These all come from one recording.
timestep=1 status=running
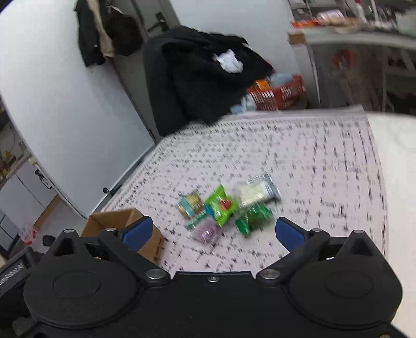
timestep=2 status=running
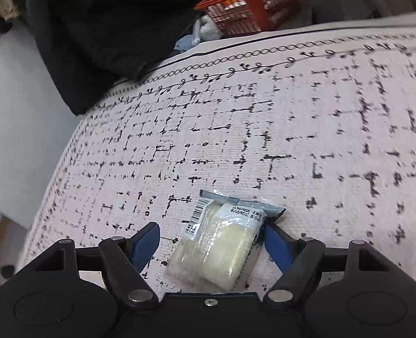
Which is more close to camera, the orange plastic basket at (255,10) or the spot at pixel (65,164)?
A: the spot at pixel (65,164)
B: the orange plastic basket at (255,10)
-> B: the orange plastic basket at (255,10)
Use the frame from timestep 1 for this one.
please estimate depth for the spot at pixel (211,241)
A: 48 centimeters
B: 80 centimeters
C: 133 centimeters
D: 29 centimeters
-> D: 29 centimeters
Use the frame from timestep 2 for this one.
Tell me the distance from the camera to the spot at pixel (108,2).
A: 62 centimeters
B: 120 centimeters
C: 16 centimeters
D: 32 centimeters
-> D: 32 centimeters
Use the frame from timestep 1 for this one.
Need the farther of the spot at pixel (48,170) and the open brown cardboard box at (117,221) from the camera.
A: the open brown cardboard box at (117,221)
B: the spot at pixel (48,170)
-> B: the spot at pixel (48,170)
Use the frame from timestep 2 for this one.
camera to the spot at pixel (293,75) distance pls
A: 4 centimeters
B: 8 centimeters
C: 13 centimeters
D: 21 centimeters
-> D: 21 centimeters
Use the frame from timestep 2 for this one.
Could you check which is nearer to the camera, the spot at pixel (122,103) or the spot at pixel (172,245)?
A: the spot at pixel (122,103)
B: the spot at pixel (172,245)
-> B: the spot at pixel (172,245)
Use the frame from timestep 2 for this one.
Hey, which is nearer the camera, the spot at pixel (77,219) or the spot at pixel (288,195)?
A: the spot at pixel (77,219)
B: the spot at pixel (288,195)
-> B: the spot at pixel (288,195)
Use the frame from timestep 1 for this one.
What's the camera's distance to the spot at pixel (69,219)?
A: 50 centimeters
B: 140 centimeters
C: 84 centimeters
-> B: 140 centimeters
